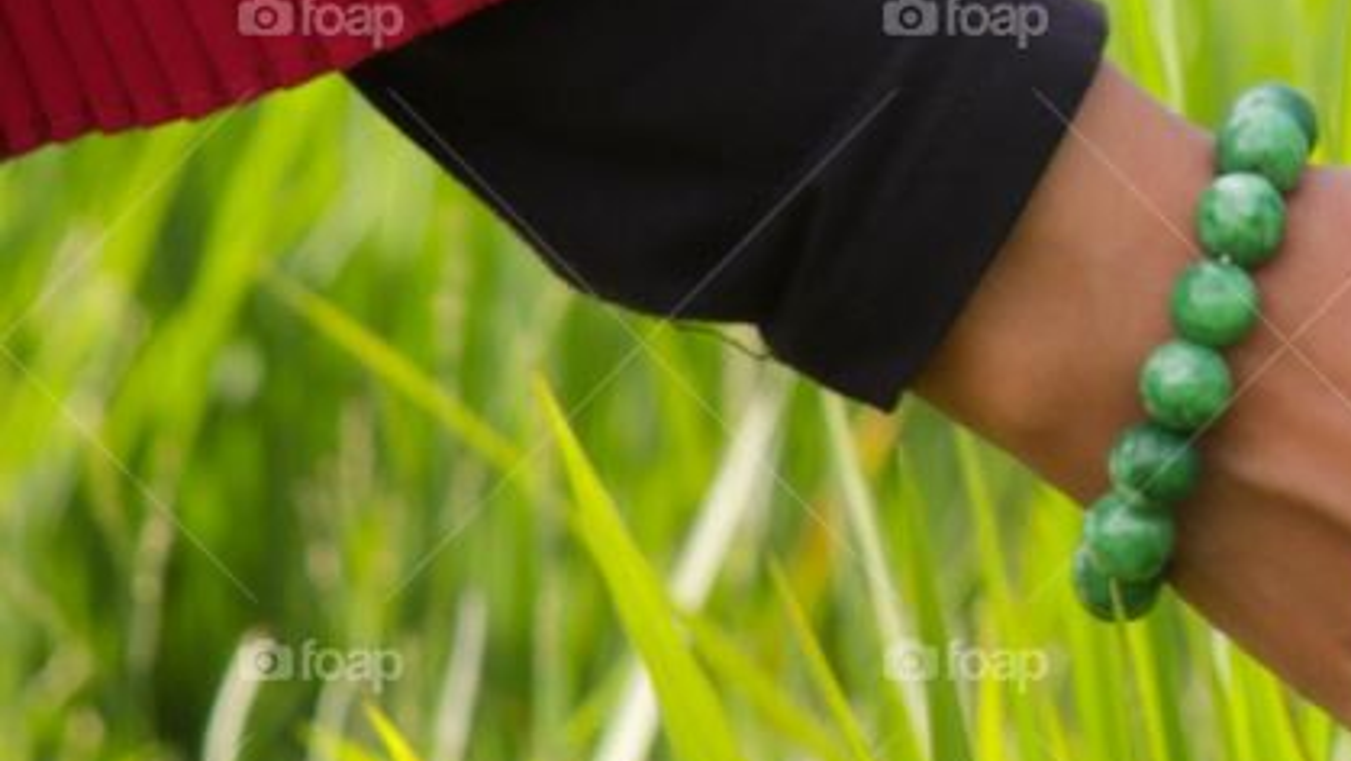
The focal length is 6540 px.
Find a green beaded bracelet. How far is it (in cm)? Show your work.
Position in the image: (1194, 349)
Endpoints: (1101, 614), (1284, 88)
Apparent size = √((1284 − 1101)² + (614 − 88)²) = 557 px
Real size ≈ 7.8 cm
Distance from the camera = focal length × real size / apparent size = 6540 × 7.8 / 557 = 91.6 cm
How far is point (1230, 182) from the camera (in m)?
0.913
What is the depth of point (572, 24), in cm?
91.9
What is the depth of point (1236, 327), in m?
0.906
